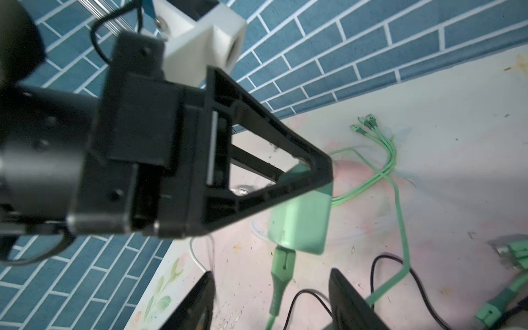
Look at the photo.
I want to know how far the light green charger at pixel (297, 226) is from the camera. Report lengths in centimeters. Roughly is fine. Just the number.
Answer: 11
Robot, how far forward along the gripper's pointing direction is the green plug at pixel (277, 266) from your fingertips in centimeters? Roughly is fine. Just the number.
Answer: 2
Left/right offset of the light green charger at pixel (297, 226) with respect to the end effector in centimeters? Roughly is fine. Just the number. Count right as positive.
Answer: 2
